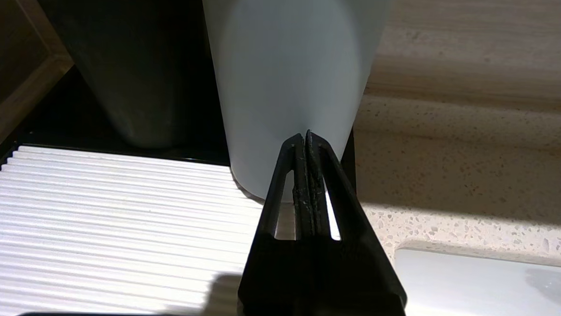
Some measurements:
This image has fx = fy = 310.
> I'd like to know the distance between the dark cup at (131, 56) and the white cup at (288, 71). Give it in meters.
0.077 m.
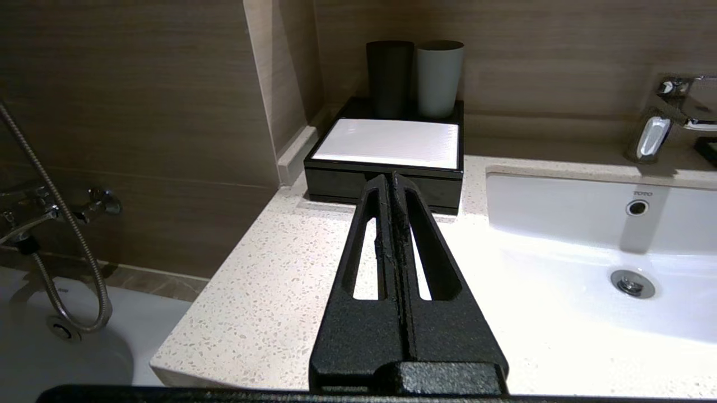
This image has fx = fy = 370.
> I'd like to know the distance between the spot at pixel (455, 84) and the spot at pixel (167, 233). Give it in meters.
0.616 m.
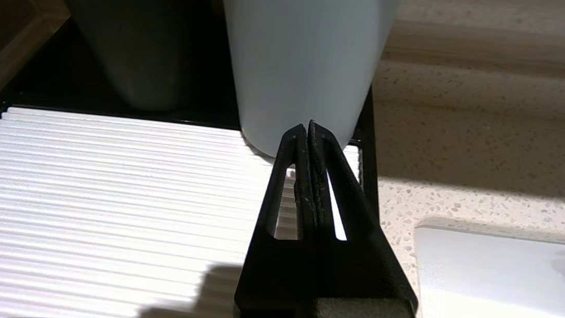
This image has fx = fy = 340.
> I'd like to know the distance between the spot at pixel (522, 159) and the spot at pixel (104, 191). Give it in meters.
0.285 m.
